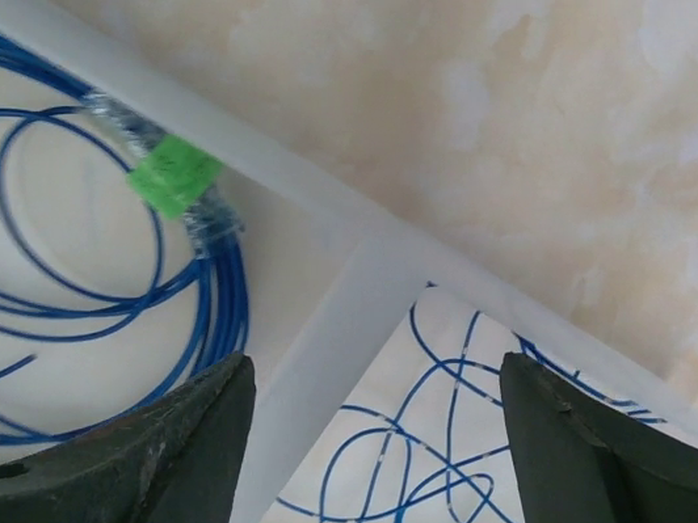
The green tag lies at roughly 14.3 cm from the camera.
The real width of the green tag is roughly 1.9 cm.
